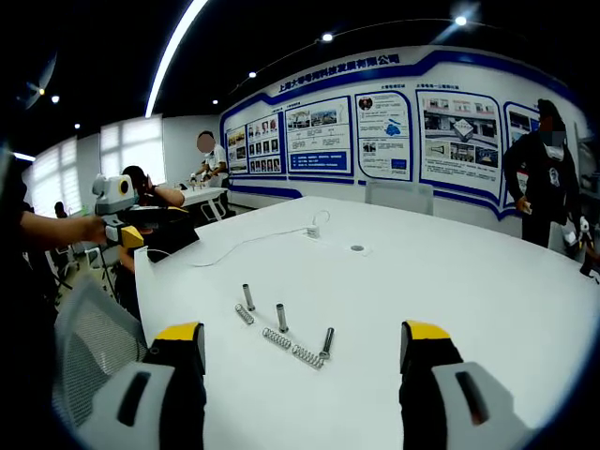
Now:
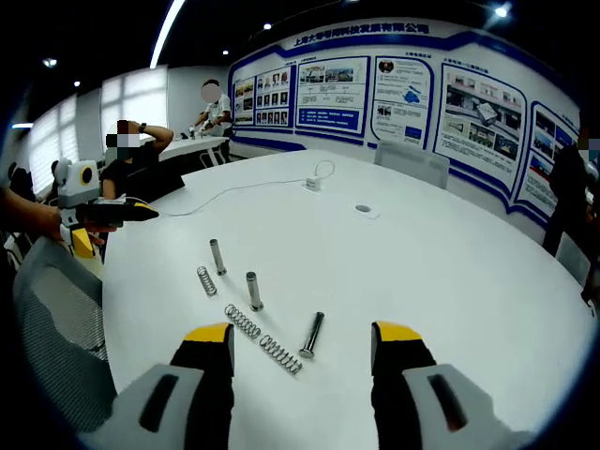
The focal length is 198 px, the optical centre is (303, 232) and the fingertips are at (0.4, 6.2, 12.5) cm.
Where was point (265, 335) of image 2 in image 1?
[295, 345]
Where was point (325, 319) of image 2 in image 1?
[335, 333]
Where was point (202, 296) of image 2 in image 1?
[241, 325]
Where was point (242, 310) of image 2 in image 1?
[275, 331]
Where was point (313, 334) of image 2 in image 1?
[327, 342]
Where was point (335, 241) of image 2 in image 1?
[337, 278]
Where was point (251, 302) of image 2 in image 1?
[280, 326]
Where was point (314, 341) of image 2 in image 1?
[329, 346]
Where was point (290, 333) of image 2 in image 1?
[309, 344]
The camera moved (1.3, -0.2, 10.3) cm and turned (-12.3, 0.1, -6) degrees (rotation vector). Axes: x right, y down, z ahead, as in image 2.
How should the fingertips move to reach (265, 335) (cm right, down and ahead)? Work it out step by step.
Match in image 1: (295, 345)
Lens distortion: too large to triangulate
Depth by eye ≈ 19.5 cm
Right of the camera ≈ -4.1 cm
Down from the camera ≈ 11.4 cm
From the fingertips = (right, down, depth) - fingertips = (-4.1, 11.4, 19.5) - (0.4, 6.2, 12.5) = (-4.5, 5.2, 7.0) cm
Is that point where the fingertips would close? no
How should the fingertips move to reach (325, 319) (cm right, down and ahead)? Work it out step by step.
Match in image 1: (335, 333)
Lens distortion: too large to triangulate
Depth by eye ≈ 22.5 cm
Right of the camera ≈ 2.8 cm
Down from the camera ≈ 10.7 cm
From the fingertips = (right, down, depth) - fingertips = (2.8, 10.7, 22.5) - (0.4, 6.2, 12.5) = (2.4, 4.5, 10.0) cm
Is that point where the fingertips would close? no
